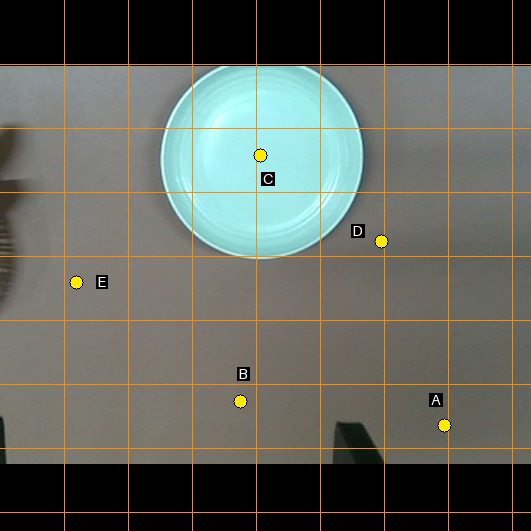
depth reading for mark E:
23.9 inches
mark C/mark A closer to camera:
Mark C
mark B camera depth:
25.9 inches
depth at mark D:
23.8 inches
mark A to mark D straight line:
9.3 inches
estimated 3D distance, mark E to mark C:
9.7 inches
